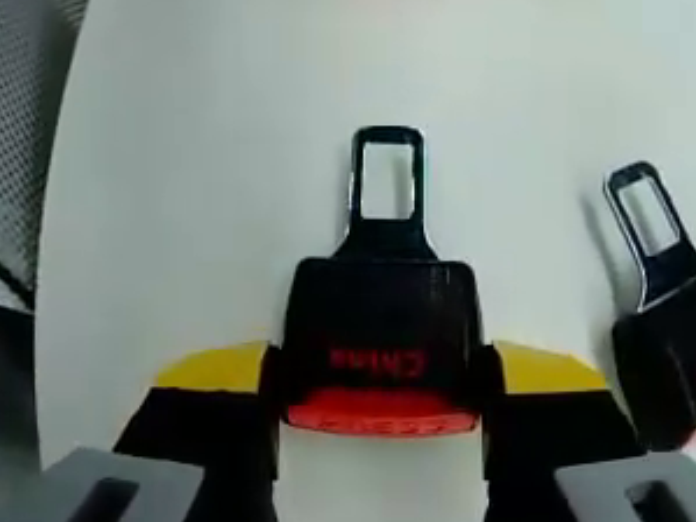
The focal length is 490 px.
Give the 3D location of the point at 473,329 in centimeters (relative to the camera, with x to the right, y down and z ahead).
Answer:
(3.2, 1.9, 12.5)

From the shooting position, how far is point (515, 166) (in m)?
0.156

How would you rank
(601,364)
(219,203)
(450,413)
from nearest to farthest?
(450,413), (601,364), (219,203)

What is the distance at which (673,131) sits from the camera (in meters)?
0.154

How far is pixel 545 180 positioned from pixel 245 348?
0.108 meters

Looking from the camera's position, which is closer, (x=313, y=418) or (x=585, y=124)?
(x=313, y=418)

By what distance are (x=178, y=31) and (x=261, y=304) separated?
0.384ft

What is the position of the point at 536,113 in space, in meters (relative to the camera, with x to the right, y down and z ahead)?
(0.067, -0.050, 0.160)

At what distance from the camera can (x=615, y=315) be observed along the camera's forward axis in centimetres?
14.1

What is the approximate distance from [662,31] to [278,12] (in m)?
0.166

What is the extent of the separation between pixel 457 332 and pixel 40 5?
9.10 inches

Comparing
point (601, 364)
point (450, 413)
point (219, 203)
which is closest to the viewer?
point (450, 413)

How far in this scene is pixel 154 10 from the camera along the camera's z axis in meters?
0.183

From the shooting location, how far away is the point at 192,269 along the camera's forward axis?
0.506 ft

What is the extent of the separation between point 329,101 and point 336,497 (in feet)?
0.425

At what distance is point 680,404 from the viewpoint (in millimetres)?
110

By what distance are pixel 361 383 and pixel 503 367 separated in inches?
1.40

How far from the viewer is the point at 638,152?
0.153 m

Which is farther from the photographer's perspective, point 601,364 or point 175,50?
point 175,50

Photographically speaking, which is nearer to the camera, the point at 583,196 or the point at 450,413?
the point at 450,413

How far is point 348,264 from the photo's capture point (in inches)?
5.24

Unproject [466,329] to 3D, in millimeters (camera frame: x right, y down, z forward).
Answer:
(30, 18, 125)

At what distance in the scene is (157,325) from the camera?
0.493 feet
